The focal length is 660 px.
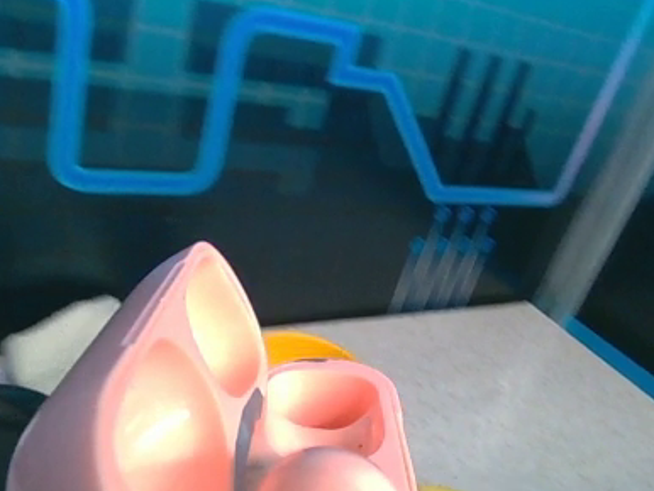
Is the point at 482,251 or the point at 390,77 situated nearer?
the point at 390,77

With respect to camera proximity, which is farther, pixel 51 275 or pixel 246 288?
pixel 246 288

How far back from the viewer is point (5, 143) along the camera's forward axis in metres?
0.45

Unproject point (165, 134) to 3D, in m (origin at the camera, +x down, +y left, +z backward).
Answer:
(-0.084, 0.124, -0.507)

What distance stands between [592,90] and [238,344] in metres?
0.75

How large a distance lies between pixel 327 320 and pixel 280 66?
0.939ft

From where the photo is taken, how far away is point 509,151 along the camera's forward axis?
0.73m

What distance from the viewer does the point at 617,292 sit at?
856mm

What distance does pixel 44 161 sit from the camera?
0.47 meters

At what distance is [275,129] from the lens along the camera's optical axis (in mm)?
558

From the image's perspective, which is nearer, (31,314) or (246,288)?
(31,314)

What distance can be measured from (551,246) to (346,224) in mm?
348

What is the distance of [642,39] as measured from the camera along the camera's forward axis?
2.479 feet

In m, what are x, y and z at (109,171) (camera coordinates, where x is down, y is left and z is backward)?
(-0.055, 0.164, -0.497)

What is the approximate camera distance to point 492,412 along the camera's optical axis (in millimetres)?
636

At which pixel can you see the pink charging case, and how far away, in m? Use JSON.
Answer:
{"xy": [121, 469], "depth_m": 0.052}

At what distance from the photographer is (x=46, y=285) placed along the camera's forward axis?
0.51m

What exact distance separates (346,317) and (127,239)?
0.28 metres
